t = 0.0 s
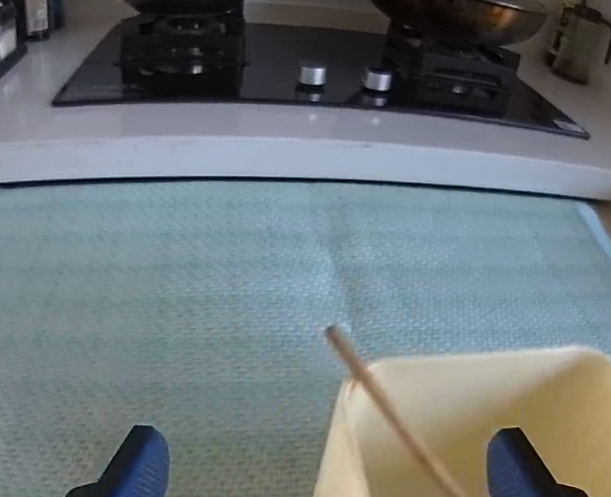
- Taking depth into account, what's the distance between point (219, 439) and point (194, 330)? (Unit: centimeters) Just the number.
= 10.1
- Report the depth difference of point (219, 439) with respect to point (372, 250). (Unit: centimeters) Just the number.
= -18.2
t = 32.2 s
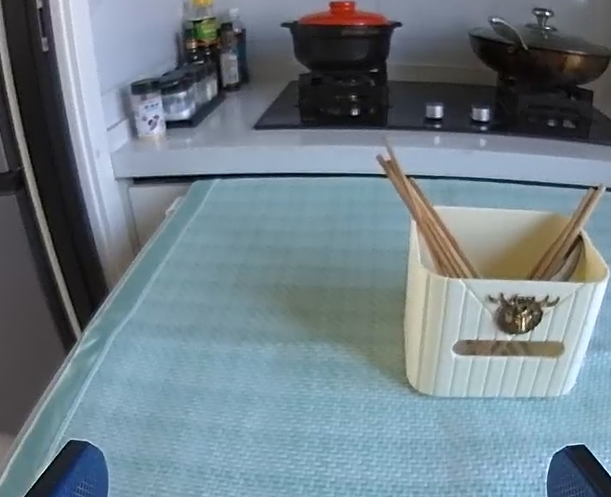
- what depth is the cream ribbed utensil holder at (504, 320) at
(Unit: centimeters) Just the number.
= 38.4
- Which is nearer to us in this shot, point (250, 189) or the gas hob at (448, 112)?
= point (250, 189)
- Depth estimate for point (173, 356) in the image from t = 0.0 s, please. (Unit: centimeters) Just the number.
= 37.6
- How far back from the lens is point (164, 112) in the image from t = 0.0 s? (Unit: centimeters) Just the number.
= 58.1
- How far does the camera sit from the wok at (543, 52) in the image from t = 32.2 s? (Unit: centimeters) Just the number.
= 86.9
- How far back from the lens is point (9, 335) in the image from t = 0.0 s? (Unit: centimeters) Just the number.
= 37.0
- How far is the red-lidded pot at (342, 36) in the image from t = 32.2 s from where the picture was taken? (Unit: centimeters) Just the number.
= 97.4
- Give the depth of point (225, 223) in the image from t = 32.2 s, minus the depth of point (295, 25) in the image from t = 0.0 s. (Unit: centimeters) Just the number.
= -21.8
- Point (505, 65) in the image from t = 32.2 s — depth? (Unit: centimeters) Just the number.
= 94.6
